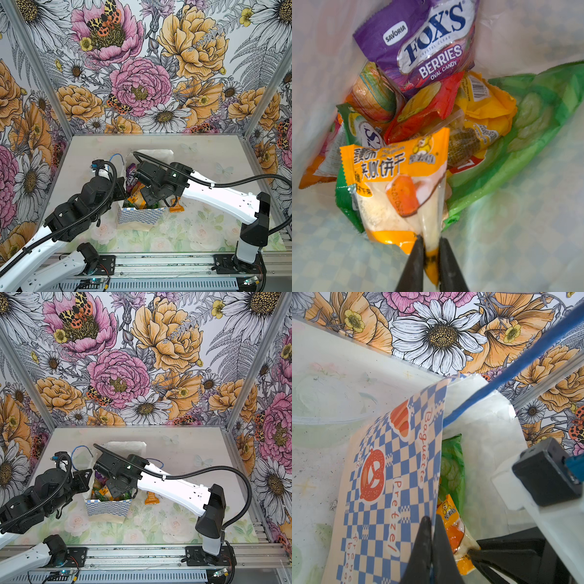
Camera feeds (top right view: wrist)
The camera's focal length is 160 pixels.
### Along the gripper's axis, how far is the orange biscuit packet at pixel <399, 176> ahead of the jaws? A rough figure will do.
0.02 metres in the pointing direction.

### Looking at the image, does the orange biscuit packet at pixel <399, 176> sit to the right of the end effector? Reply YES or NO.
NO

